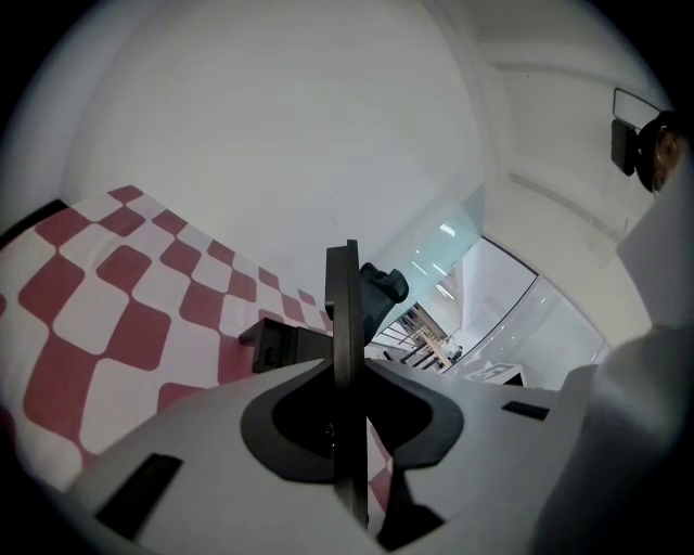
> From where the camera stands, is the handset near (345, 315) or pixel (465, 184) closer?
the handset near (345, 315)
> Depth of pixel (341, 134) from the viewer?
708mm
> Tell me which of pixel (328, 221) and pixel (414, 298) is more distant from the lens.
pixel (414, 298)
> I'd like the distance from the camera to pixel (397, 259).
1471mm
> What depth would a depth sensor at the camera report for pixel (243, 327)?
247mm
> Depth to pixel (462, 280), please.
2930mm
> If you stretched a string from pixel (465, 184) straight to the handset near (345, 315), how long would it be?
1824mm
